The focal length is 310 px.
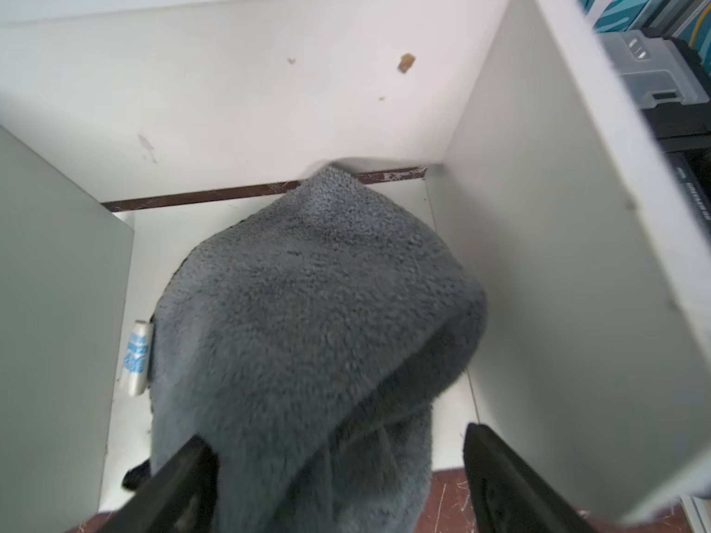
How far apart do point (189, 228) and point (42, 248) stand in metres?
0.070

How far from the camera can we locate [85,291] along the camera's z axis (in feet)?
0.468

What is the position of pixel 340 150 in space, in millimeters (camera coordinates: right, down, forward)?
(-8, -52, 149)

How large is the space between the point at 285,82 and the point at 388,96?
0.134 ft

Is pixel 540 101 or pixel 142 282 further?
pixel 142 282

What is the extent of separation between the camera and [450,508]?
0.357 meters

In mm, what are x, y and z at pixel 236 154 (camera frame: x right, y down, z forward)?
(-55, -48, 141)

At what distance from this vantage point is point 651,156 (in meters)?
0.070

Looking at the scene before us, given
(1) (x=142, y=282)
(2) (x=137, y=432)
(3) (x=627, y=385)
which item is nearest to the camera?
(3) (x=627, y=385)

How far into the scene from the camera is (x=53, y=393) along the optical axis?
0.121 m

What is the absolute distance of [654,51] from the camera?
339mm

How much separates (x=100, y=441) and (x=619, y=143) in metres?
0.218

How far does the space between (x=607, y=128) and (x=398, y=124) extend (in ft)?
0.271

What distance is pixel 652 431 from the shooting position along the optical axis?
0.070 metres

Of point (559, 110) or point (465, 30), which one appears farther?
point (465, 30)

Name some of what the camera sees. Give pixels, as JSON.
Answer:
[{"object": "cloth", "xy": [312, 326]}]

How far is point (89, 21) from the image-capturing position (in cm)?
8.6

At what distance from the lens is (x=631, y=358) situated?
0.238 ft
